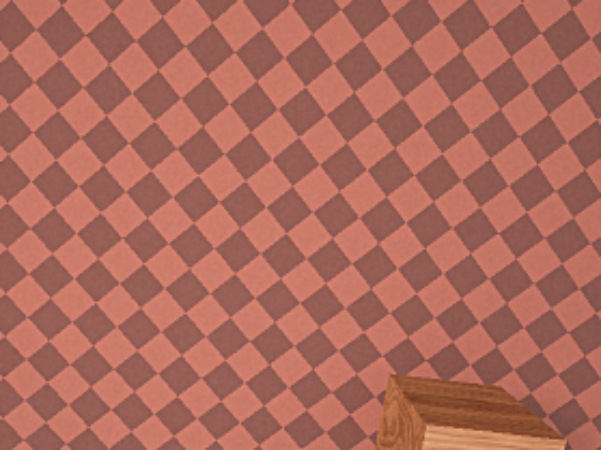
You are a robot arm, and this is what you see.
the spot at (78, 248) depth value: 22.4 cm
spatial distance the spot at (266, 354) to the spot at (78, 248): 9.6 cm
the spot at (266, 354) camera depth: 23.9 cm
